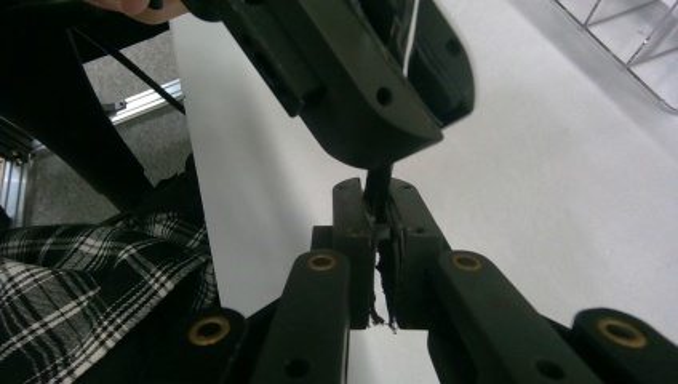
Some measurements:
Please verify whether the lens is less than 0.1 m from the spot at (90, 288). Nope
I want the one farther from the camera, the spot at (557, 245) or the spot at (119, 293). Farther: the spot at (119, 293)
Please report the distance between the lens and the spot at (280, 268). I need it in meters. I'd estimate 0.200 m.
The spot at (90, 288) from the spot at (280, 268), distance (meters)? Close to 0.127 m.
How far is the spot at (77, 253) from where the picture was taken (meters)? Close to 0.244 m.
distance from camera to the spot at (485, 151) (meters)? Estimated at 0.213 m.
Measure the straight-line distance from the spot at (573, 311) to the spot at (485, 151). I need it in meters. approx 0.097 m
